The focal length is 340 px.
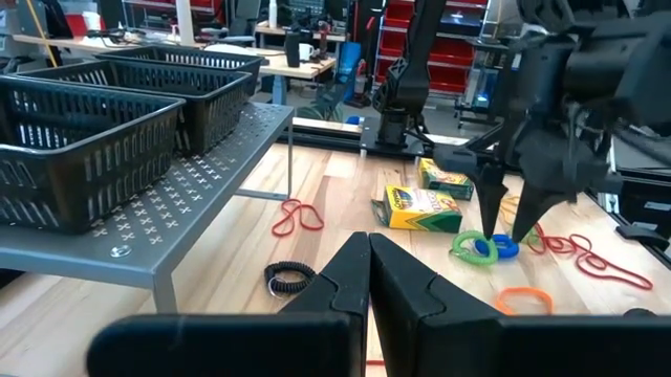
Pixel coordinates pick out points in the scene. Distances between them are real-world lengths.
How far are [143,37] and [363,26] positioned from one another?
6.704 ft

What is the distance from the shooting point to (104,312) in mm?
305

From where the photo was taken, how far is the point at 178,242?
0.188 meters

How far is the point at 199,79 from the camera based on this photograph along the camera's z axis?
13.65 inches

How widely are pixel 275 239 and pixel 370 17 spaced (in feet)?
11.393

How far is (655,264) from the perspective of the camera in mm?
440

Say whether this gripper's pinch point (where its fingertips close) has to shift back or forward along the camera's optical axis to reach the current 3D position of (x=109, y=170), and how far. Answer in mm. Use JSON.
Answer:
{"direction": "forward", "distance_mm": 75}

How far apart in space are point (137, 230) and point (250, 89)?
23.5 cm

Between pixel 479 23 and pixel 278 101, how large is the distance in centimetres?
239.5

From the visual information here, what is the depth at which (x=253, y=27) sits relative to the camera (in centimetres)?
307.7

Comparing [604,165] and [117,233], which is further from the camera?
[604,165]

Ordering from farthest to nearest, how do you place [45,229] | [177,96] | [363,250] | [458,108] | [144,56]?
[458,108] > [144,56] > [177,96] > [45,229] > [363,250]

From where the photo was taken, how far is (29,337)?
0.277 metres

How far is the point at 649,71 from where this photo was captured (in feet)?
0.766

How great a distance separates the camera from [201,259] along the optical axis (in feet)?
1.240

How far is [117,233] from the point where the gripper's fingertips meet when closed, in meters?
0.154

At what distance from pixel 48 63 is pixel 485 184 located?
2.984 meters

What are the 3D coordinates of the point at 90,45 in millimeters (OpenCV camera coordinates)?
(-1425, -842, 1934)

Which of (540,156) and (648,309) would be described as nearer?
(540,156)

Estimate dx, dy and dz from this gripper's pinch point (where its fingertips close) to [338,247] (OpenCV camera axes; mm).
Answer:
(-10, 50, 307)

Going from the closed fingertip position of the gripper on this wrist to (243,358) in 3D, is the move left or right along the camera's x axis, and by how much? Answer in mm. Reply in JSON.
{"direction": "left", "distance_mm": 20}

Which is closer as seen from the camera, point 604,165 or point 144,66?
point 604,165

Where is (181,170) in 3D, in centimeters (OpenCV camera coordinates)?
(-12.0, -1.7, 26.0)

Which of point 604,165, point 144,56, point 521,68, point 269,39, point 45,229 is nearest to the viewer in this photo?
point 45,229

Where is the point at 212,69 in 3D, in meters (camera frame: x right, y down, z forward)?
(-0.128, -0.124, 0.343)

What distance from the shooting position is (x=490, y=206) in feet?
1.200

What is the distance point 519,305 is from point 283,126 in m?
0.324
